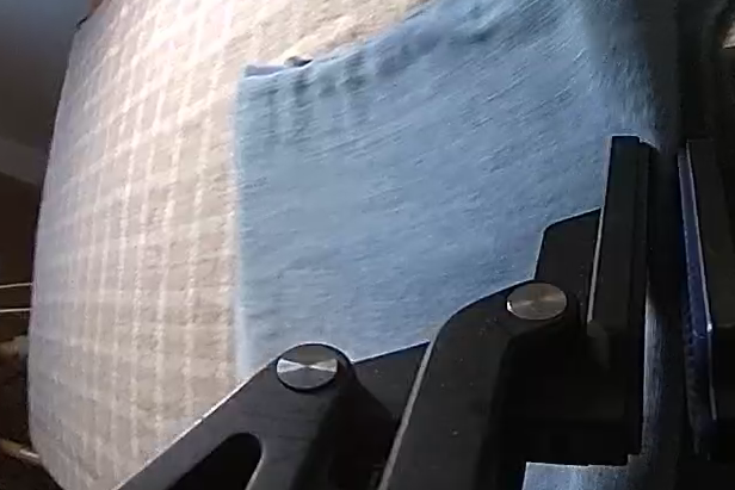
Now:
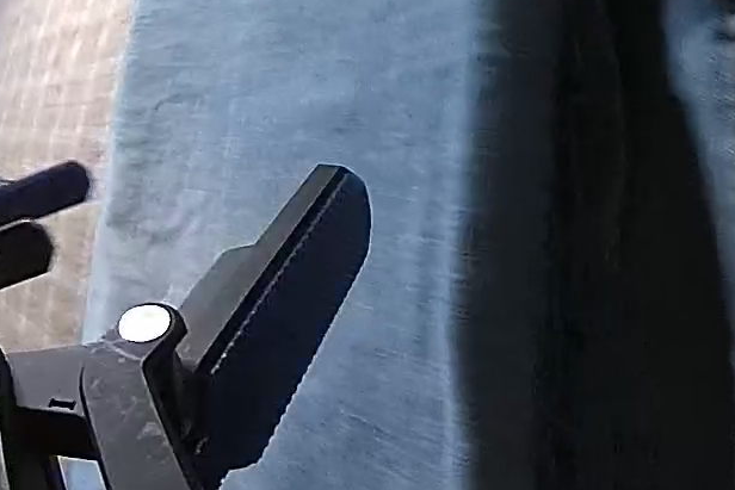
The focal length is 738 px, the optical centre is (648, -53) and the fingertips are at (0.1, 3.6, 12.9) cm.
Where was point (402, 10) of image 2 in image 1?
[527, 151]
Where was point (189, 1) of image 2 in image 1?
[296, 166]
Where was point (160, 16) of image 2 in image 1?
[267, 183]
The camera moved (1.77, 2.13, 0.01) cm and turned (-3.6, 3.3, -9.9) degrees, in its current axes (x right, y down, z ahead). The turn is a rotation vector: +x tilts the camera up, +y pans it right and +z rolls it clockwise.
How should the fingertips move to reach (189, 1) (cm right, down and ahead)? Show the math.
Match in image 1: (296, 166)
Lens distortion: too large to triangulate
Depth by eye ≈ 22.7 cm
Right of the camera ≈ -16.5 cm
Down from the camera ≈ 2.0 cm
From the fingertips = (right, down, depth) - fingertips = (-16.5, 2.0, 22.7) - (0.1, 3.6, 12.9) = (-16.6, -1.6, 9.8) cm
If I closed now, would that point be between the fingertips? no
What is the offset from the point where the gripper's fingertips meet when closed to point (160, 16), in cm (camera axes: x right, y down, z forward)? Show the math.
Match in image 1: (267, 183)
Lens distortion: too large to triangulate
Depth by eye ≈ 23.3 cm
Right of the camera ≈ -18.4 cm
Down from the camera ≈ 2.6 cm
From the fingertips = (right, down, depth) - fingertips = (-18.4, 2.6, 23.3) - (0.1, 3.6, 12.9) = (-18.5, -1.0, 10.4) cm
If I closed now, would that point be between the fingertips? no
